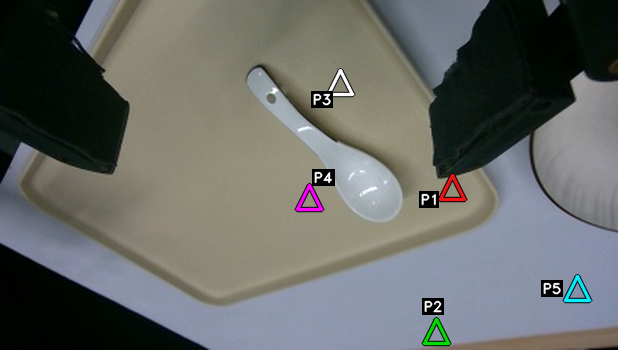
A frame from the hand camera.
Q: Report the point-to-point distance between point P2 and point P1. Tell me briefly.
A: approx 250mm
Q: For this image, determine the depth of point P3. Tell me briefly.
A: Looks like 190mm.
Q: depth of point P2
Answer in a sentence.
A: It's 388mm away.
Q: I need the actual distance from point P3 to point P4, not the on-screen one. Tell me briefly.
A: Looks like 106mm.
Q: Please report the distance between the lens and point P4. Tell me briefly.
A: Roughly 263mm.
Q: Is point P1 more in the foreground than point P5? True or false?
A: True.
